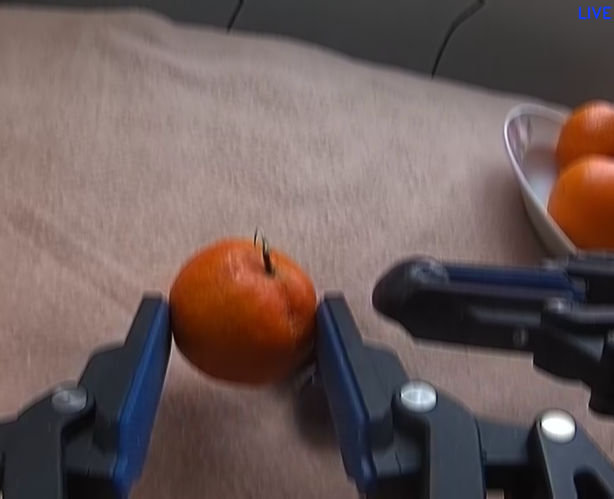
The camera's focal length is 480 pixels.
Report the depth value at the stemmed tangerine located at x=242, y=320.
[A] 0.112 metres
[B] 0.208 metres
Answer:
A
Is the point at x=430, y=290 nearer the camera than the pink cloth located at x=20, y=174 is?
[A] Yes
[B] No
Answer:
A
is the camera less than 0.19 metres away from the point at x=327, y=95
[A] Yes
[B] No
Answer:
B
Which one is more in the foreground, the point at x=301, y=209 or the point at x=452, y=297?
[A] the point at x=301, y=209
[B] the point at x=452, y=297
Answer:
B
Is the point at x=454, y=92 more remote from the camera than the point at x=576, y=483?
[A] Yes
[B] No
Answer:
A
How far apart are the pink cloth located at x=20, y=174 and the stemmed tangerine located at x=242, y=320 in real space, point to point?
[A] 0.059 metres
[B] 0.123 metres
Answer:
B
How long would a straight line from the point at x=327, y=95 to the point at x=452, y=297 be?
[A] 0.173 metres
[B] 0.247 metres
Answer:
A
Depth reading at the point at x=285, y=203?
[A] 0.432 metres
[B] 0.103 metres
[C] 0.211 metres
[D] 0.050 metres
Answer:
C
